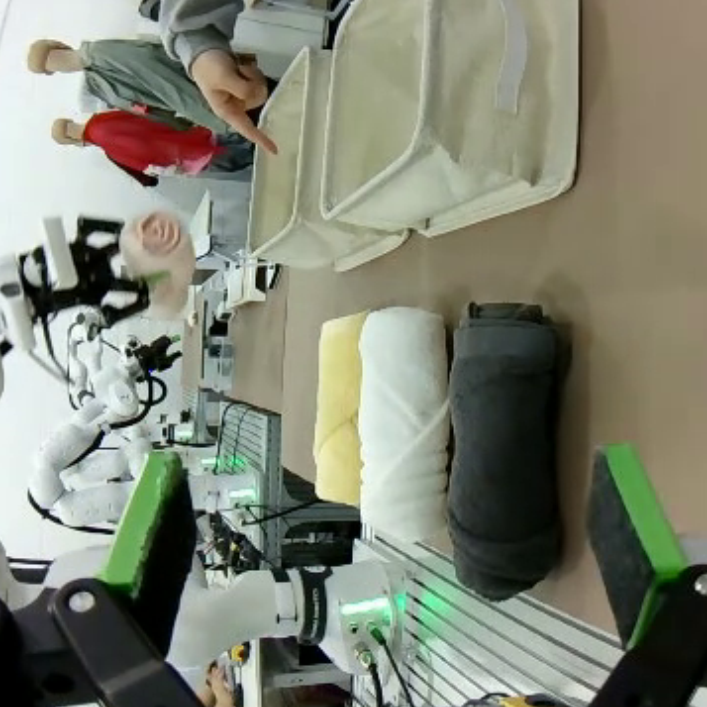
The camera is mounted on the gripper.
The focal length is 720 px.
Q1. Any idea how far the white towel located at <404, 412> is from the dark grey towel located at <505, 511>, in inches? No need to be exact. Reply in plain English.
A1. The direct distance between the white towel located at <404, 412> and the dark grey towel located at <505, 511> works out to 7in.

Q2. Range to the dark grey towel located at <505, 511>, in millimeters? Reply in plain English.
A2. Looking through the camera, the dark grey towel located at <505, 511> is about 468mm away.

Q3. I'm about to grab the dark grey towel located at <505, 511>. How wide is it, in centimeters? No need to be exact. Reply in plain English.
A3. For the dark grey towel located at <505, 511>, the width is 7cm.

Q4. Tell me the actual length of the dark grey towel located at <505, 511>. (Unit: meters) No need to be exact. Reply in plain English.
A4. The object referred to as the dark grey towel located at <505, 511> is roughly 0.21m long.

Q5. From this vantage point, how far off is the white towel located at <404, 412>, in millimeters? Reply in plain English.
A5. Relative to the camera, the white towel located at <404, 412> sits at a depth of 640mm.

